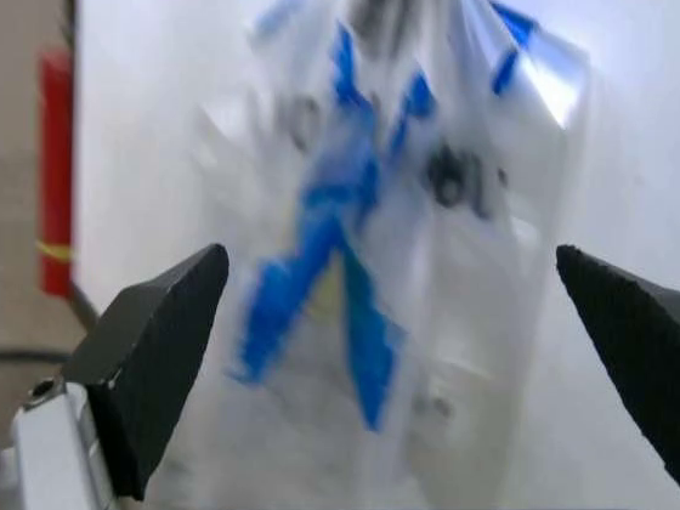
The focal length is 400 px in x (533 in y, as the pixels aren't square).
Input: What's the distance to the bag located at <451, 319> from the camera position in cm?
Output: about 29.7 centimeters
Input: What's the distance to the spot at pixel <129, 275> from the camera position in cm?
Output: about 71.9 centimeters
Input: What's the distance to the spot at pixel <30, 204> from the camera position in cm?
Output: about 137.5 centimeters
Input: What's the distance to the spot at pixel <385, 47> from the camera position in cm?
Output: about 29.2 centimeters
Input: What's the distance to the spot at pixel <103, 136> from the camera position in cm?
Output: about 76.3 centimeters
